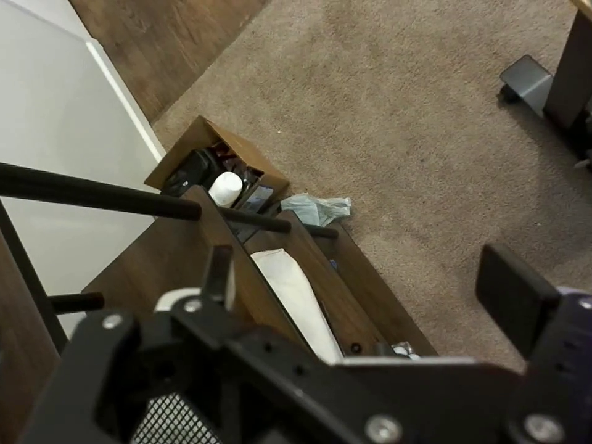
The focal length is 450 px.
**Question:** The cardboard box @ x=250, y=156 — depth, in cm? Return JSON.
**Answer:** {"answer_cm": 128.2}

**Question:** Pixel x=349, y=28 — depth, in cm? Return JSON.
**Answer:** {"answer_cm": 139.3}

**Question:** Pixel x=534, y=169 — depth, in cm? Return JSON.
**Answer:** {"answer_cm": 117.0}

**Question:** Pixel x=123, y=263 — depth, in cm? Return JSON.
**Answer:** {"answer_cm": 71.2}

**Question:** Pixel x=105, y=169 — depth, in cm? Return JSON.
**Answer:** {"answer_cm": 127.3}

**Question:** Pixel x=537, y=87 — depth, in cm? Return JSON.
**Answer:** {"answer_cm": 112.9}

